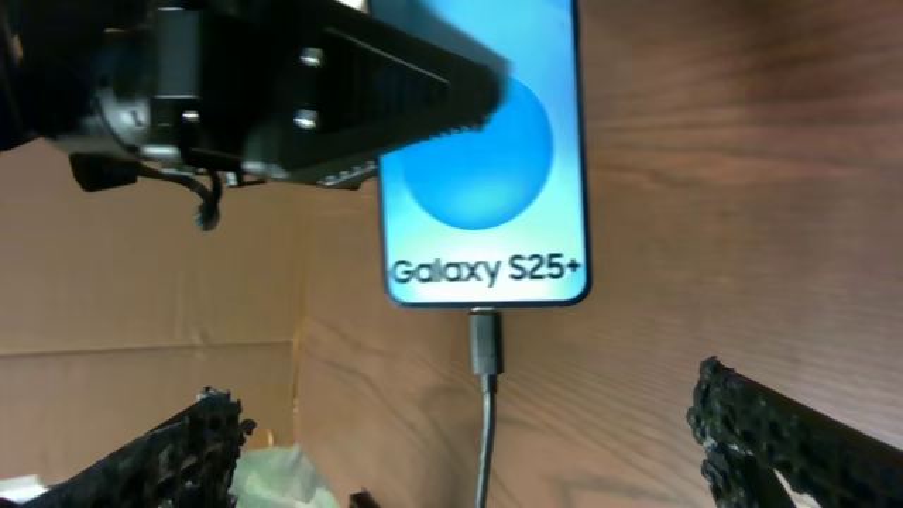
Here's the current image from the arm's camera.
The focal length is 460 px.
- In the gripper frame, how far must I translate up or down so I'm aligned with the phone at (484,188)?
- 1 inch up
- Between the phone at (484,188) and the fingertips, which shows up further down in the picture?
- the fingertips
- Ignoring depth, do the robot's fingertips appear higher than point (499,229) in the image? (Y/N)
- N
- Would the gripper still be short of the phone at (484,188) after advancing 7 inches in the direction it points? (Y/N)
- N
